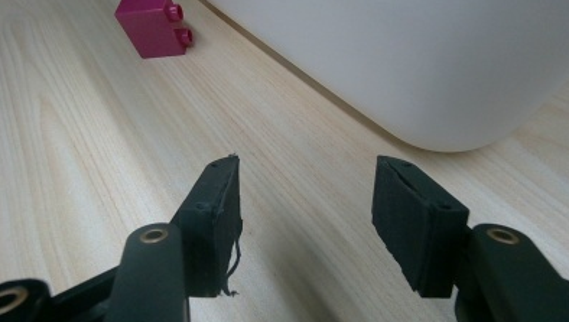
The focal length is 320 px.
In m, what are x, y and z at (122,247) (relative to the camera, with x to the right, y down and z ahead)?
(-0.071, 0.038, 0.135)

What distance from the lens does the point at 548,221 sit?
0.399ft

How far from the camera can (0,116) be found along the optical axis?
0.605ft

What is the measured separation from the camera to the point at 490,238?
0.064 m

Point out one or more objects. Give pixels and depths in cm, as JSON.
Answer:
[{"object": "brick", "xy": [150, 22], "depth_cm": 17.4}]

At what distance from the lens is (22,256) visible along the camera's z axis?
0.451 feet

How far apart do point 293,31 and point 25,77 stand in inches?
7.23

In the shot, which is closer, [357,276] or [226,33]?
[357,276]

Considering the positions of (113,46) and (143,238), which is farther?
(113,46)

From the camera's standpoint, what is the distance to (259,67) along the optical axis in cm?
18.1

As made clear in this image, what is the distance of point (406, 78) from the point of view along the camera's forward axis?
0.358ft

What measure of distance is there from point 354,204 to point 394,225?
0.049 meters

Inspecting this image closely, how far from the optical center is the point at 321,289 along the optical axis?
118mm

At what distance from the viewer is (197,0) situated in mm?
222

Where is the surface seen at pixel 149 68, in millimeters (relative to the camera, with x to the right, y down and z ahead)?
(-83, -57, 191)

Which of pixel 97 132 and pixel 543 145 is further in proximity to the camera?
pixel 97 132

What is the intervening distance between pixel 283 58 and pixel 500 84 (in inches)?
4.53

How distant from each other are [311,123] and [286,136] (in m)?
0.014
